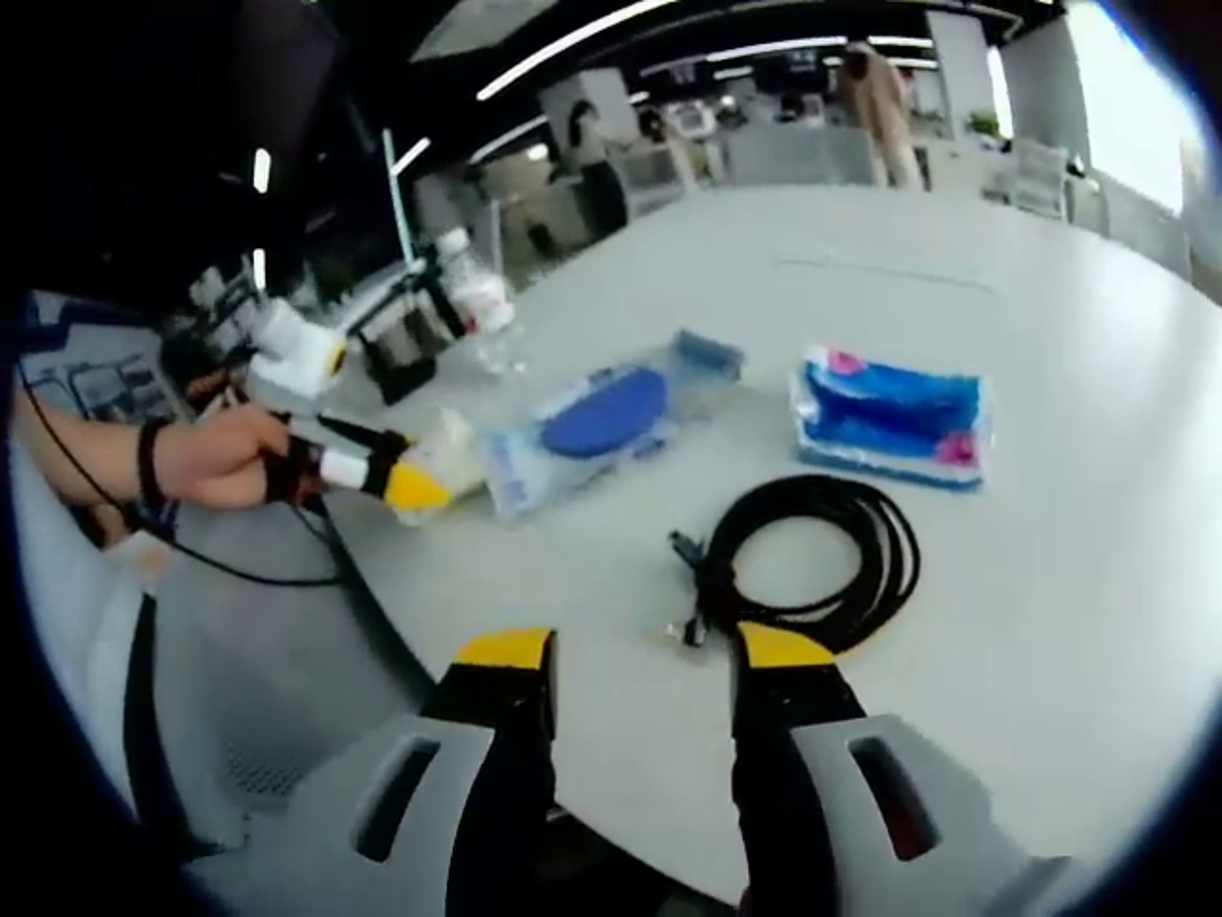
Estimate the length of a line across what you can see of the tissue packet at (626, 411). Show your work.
Real size ≈ 20.6 cm
Edges: (487, 477), (744, 357)
Size in pixels = √((744 − 487)² + (477 − 357)²) = 284 px
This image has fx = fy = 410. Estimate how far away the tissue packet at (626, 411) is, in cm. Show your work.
Distance = focal length × real size ÷ size in pixels = 410 × 20.6 ÷ 284 = 29.7 cm
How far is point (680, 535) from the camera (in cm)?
20.2
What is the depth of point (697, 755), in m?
0.14
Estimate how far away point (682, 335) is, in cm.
34.1
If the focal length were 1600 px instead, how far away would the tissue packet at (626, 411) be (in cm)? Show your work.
Distance = focal length × real size ÷ size in pixels = 1600 × 20.6 ÷ 284 = 116.1 cm
